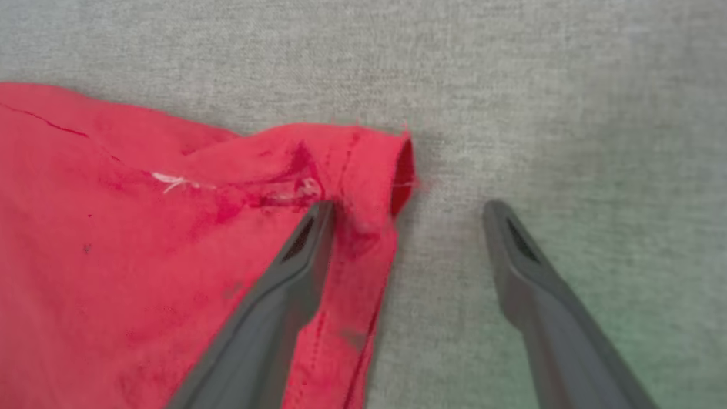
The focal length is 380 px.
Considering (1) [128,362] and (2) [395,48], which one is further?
(1) [128,362]

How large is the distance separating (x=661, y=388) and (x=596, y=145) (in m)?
0.06

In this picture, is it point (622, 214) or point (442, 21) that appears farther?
point (442, 21)

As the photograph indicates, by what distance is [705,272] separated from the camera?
0.262 feet

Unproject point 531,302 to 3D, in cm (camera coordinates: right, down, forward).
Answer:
(3.4, 2.0, 7.4)

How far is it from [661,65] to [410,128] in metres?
0.07

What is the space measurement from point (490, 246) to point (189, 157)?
0.10m

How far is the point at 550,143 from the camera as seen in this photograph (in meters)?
0.09

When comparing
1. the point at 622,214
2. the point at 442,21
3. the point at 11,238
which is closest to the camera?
the point at 622,214

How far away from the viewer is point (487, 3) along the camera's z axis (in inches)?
4.05

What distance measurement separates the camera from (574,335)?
6.5cm

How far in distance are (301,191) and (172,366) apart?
0.07m

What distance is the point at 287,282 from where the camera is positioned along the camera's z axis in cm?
8.1

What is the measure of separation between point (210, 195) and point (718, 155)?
0.475 ft

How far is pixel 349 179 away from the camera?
10.4cm

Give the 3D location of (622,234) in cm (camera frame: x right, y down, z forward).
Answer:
(6.4, 0.8, 8.7)

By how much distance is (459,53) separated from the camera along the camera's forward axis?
10.4cm

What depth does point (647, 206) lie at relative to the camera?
0.279 ft

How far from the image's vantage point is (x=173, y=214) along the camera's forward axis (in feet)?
0.45

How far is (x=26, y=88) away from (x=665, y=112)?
9.31 inches

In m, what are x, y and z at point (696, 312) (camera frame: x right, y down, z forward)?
(0.079, 0.026, 0.080)

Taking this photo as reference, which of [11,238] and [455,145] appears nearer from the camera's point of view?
[455,145]

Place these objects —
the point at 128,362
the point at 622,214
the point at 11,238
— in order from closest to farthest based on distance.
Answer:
the point at 622,214 → the point at 128,362 → the point at 11,238
